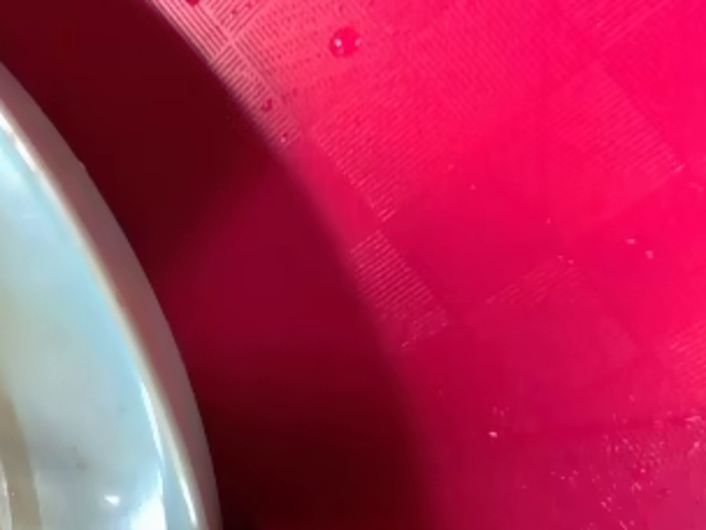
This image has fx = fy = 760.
depth to the tray at (x=598, y=226)	79 millimeters
point (x=437, y=261) z distance from camera	83 millimeters
point (x=421, y=435) distance from lens	88 millimeters
estimated depth of point (x=704, y=108)	74 millimeters
camera depth of point (x=49, y=156)	83 millimeters
point (x=245, y=263) camera distance	87 millimeters
